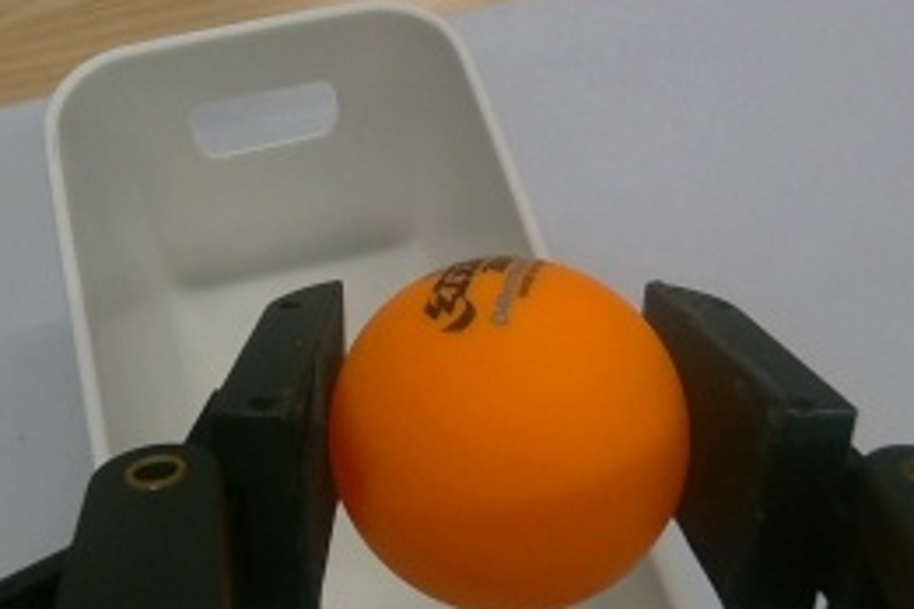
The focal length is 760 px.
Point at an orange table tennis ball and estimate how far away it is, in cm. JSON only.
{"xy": [544, 442], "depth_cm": 7.7}
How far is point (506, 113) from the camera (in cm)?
29.8
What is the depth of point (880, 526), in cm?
6.7
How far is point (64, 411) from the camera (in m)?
0.25
